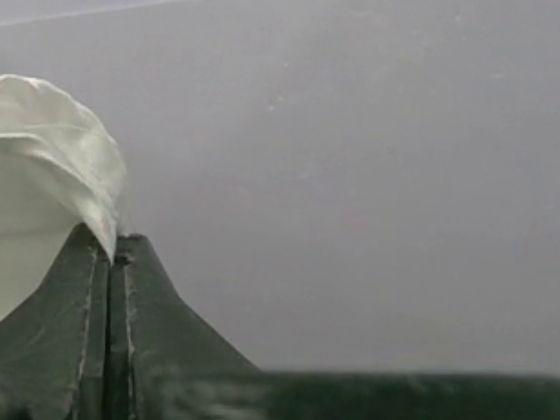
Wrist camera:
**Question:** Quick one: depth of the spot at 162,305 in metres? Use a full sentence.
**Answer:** The distance from the camera to the spot at 162,305 is 0.102 m.

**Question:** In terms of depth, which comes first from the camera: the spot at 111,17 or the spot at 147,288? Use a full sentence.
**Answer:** Between the spot at 111,17 and the spot at 147,288, the one closer to the camera is the spot at 147,288.

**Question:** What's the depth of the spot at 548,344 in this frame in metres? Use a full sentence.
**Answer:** Measured from the camera, the spot at 548,344 is 0.897 m away.

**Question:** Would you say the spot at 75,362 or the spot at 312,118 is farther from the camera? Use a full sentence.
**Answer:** Seen from the camera, of the spot at 75,362 and the spot at 312,118 the further one is the spot at 312,118.

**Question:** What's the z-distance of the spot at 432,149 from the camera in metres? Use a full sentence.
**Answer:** The spot at 432,149 is at a depth of 0.819 m.

